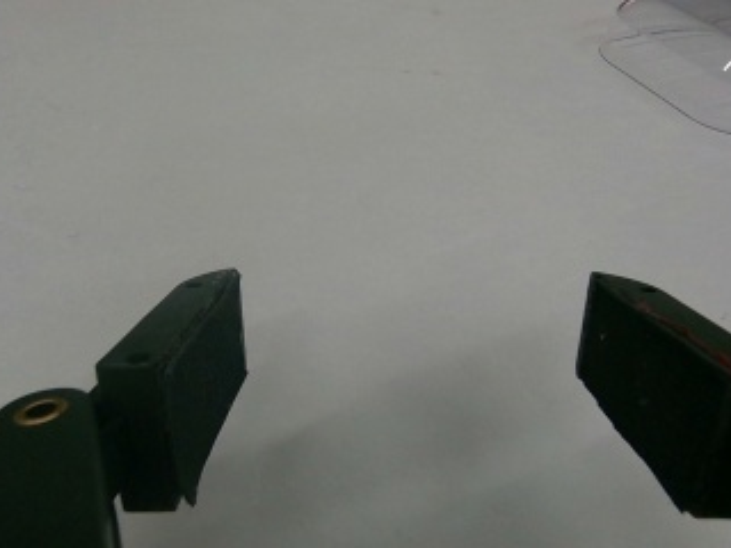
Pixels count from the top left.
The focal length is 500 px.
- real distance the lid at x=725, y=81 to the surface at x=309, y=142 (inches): 10.9
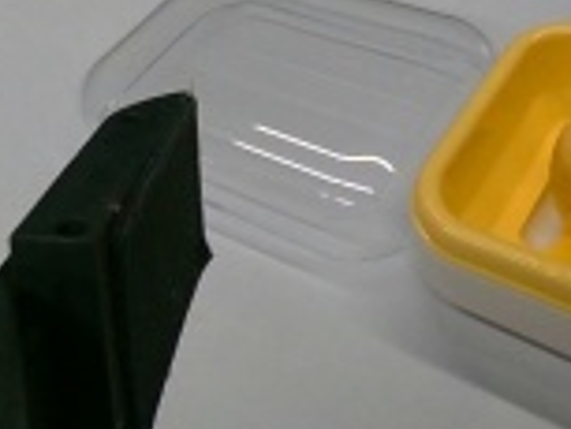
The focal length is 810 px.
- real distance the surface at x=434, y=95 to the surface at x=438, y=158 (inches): 2.8
